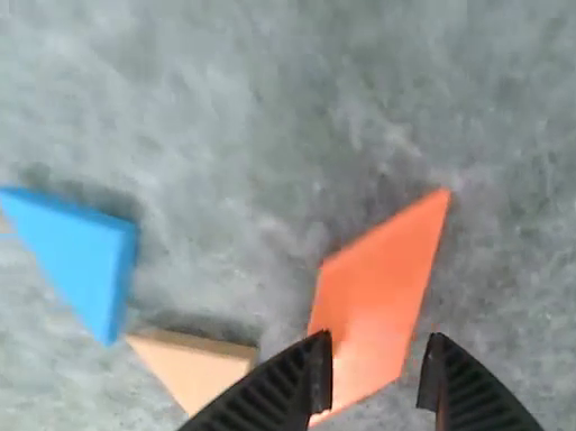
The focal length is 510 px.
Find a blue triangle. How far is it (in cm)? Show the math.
Pixel: (83, 247)
Endpoints: (45, 273), (122, 220)
Apparent size = sqrt((122 - 45)**2 + (273 - 220)**2) = 93 px
True size ~ 2.4 cm
Distance from the camera = focal length * true size / apparent size = 510 * 2.4 / 93 = 13.2 cm
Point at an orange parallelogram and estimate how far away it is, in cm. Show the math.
Pixel: (373, 283)
Endpoints: (315, 290), (417, 317)
Apparent size = sqrt((417 - 315)**2 + (317 - 290)**2) = 106 px
True size ~ 2.6 cm
Distance from the camera = focal length * true size / apparent size = 510 * 2.6 / 106 = 12.5 cm
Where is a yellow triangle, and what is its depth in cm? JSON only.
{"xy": [195, 367], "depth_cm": 13.6}
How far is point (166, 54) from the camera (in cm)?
12.4
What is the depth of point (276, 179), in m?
0.128
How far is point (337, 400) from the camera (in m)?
0.133
